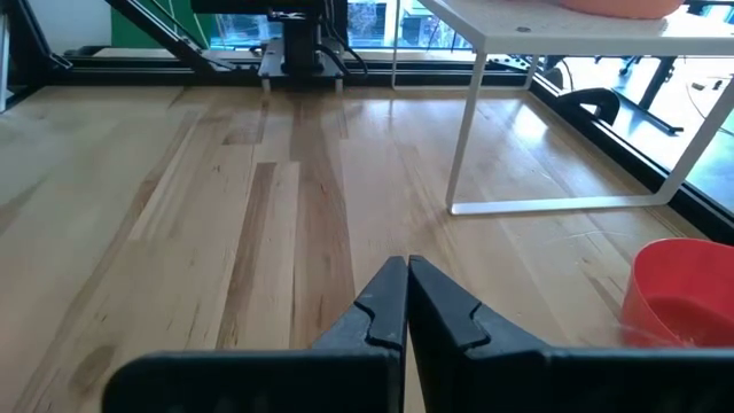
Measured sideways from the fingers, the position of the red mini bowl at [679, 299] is 8.1 in to the right.
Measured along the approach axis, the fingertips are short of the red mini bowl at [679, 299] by 5.0 in.
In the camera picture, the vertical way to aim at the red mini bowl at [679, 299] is down.
